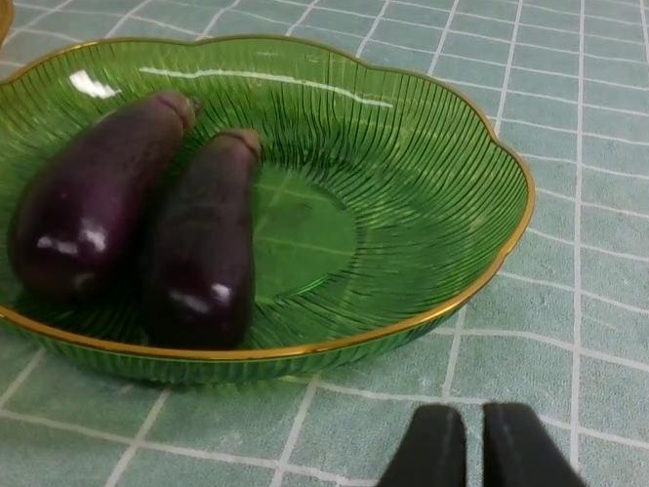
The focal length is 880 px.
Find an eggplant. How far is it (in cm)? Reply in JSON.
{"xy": [89, 191], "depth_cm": 32.6}
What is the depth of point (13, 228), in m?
0.321
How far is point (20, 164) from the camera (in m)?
0.389
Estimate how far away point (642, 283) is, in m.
0.396
